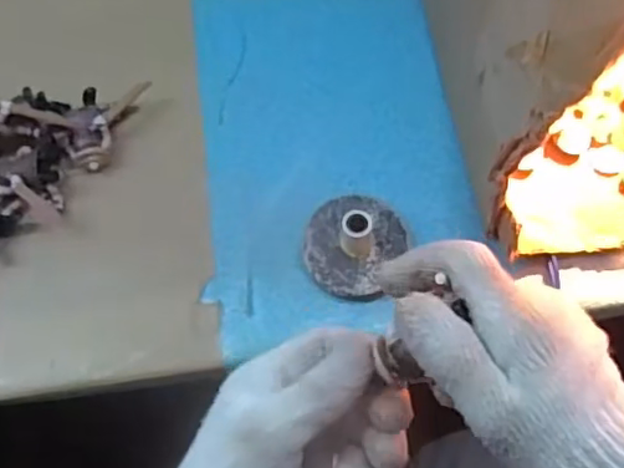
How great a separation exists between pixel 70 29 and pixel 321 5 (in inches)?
8.63

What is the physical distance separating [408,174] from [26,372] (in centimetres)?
31.4

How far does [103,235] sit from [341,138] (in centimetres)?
19.8

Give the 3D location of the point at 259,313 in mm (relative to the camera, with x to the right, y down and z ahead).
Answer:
(-37, 58, 518)

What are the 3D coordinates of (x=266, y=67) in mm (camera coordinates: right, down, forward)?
(-36, -138, 598)

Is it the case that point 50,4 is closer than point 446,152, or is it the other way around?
point 446,152

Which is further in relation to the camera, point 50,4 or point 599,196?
point 50,4

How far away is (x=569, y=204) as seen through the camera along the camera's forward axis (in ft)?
1.721

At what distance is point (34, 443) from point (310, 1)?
0.468 m

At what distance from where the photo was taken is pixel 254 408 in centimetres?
35.8

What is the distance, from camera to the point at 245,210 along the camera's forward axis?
0.549 metres

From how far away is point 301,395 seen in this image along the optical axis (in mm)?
353

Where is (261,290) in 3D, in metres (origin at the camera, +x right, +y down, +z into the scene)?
(-0.036, 0.042, 0.525)

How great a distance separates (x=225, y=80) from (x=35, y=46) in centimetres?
17.0

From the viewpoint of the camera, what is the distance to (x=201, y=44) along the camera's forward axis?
61.0 centimetres

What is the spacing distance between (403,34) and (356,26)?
0.041m

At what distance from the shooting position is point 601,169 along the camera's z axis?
0.530 metres

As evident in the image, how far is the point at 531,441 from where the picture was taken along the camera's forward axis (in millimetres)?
301

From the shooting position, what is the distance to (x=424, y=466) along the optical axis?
67.7 cm

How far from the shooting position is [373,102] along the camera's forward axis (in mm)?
583
